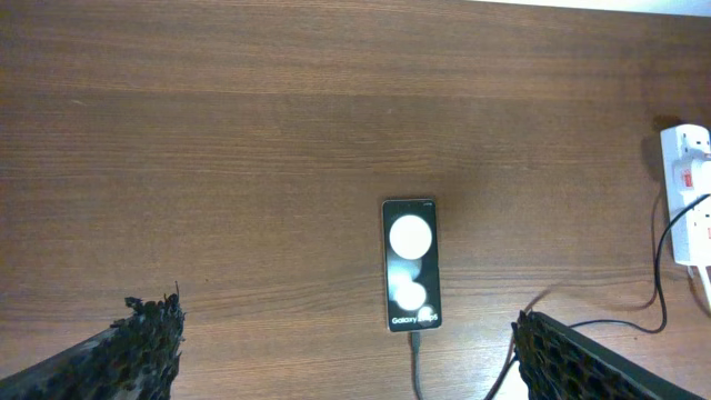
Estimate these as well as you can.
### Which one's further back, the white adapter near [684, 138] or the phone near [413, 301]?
white adapter

